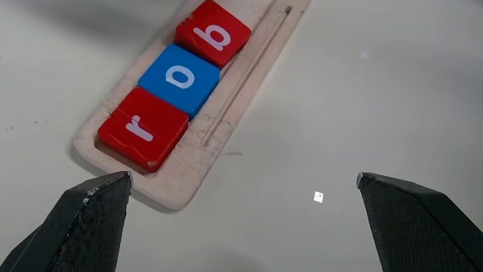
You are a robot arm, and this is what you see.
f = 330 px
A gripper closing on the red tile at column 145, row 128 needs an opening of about 3 cm.
